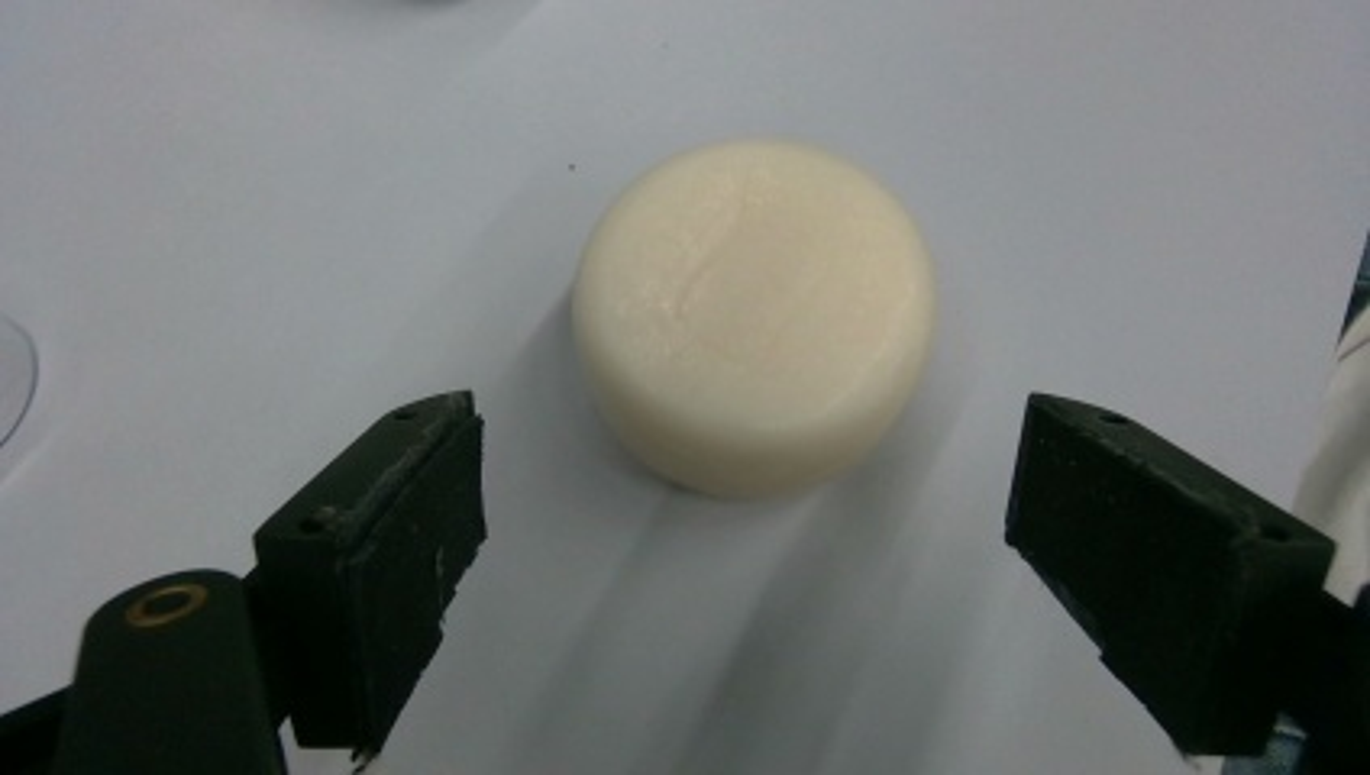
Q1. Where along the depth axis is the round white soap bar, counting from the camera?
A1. 118 mm

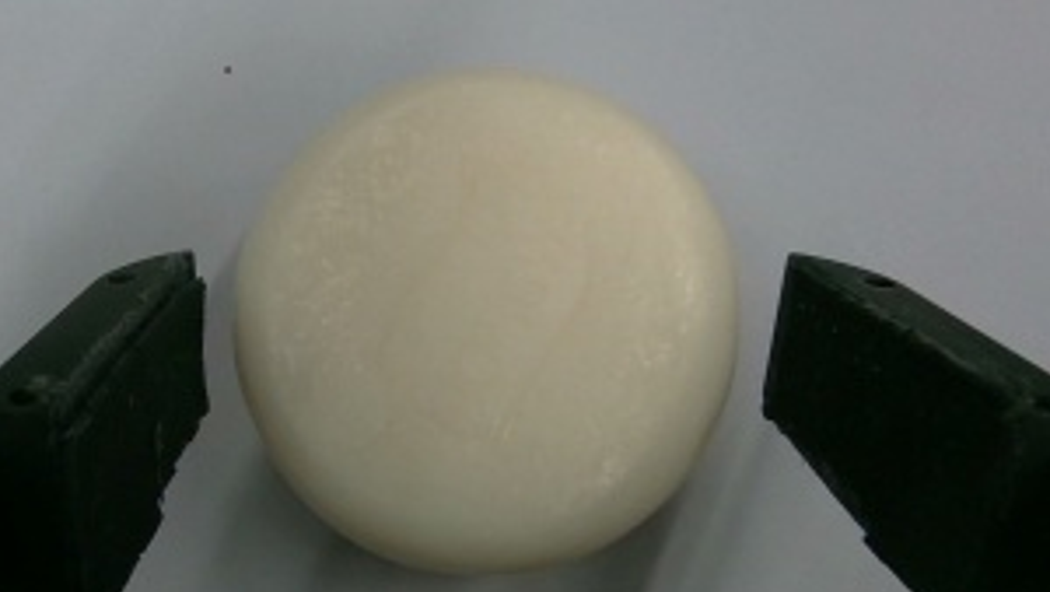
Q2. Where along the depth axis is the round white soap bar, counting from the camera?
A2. 92 mm

